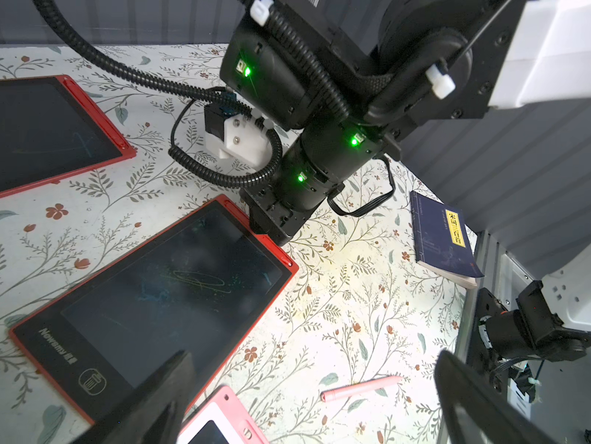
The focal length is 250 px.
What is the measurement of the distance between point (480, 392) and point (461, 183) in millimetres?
671

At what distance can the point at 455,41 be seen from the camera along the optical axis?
0.109 m

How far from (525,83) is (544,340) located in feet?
1.203

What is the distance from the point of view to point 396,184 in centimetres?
55.5

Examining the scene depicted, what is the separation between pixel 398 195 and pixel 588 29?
0.440m

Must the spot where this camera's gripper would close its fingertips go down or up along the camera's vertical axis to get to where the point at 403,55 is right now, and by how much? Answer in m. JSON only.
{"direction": "up", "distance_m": 0.131}

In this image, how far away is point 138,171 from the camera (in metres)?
0.322

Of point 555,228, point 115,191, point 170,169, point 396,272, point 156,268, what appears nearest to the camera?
point 156,268

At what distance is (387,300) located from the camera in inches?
14.63

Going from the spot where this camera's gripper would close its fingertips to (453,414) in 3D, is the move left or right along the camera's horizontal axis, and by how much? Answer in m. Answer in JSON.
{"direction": "right", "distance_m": 0.046}

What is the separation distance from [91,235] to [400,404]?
15.23 inches

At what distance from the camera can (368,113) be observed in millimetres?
135

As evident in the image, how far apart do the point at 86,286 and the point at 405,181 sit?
0.582 metres

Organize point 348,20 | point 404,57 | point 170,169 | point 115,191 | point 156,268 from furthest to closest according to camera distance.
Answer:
point 348,20
point 170,169
point 115,191
point 156,268
point 404,57

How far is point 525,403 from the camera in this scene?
14.72 inches

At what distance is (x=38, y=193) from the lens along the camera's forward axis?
267 mm

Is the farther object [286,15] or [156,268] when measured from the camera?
[156,268]

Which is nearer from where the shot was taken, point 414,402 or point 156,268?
point 156,268

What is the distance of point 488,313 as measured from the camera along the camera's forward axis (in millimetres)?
436

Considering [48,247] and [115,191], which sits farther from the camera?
[115,191]

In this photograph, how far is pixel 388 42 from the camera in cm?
13.2

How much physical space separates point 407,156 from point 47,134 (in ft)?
2.300

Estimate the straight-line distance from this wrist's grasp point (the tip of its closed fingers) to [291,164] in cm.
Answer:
15.3

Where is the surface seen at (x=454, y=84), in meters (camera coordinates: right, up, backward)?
(0.077, 0.062, -0.115)

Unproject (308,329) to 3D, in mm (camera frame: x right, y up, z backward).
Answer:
(18, -121, -301)

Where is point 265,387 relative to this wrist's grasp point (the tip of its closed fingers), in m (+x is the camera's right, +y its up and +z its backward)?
(-0.036, -0.105, -0.159)

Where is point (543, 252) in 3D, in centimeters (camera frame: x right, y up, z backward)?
(59.8, -6.8, -55.8)
